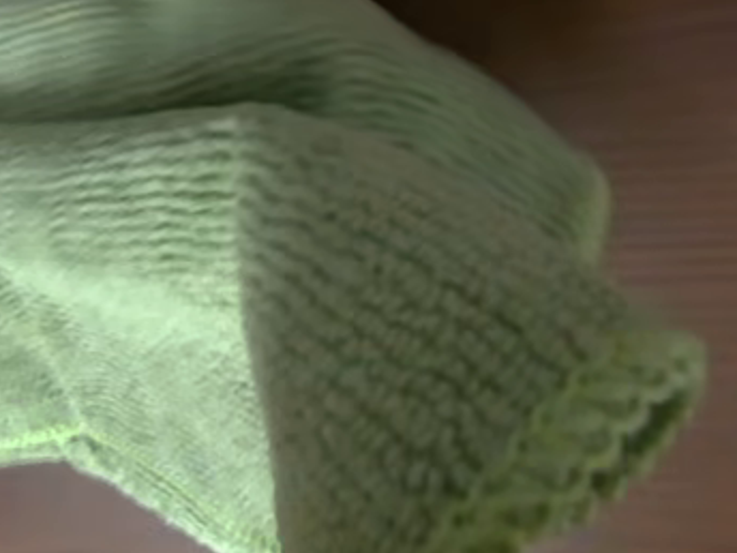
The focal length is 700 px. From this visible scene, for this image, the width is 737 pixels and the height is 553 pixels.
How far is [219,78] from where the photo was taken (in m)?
0.14

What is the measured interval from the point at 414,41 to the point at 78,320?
99mm

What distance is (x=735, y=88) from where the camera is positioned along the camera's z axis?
13.3 centimetres

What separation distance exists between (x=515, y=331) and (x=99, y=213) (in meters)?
0.10

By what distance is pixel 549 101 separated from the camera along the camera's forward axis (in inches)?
5.44

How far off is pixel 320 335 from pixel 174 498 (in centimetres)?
11.9

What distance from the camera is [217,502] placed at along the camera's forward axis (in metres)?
0.17

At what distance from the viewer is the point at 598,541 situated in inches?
7.63

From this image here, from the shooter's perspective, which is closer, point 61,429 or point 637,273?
point 637,273

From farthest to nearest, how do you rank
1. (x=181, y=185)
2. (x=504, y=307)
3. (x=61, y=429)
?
1. (x=61, y=429)
2. (x=181, y=185)
3. (x=504, y=307)

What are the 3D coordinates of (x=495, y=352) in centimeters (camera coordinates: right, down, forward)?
(1.3, 0.8, 6.9)

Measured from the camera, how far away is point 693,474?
0.18 meters

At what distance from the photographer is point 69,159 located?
5.40 inches

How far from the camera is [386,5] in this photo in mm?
133

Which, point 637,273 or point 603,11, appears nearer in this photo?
point 603,11

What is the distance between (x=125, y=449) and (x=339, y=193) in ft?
0.39

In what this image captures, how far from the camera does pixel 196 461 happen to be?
168mm

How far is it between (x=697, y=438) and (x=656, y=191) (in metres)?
0.07

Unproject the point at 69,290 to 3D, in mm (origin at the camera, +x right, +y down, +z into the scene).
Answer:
(-66, 3, 151)

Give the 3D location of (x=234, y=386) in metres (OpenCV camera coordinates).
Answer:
(-0.030, 0.024, 0.152)

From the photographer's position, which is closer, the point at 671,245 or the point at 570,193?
the point at 570,193

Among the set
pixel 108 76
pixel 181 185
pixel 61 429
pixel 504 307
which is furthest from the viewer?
pixel 61 429

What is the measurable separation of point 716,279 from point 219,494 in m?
0.12
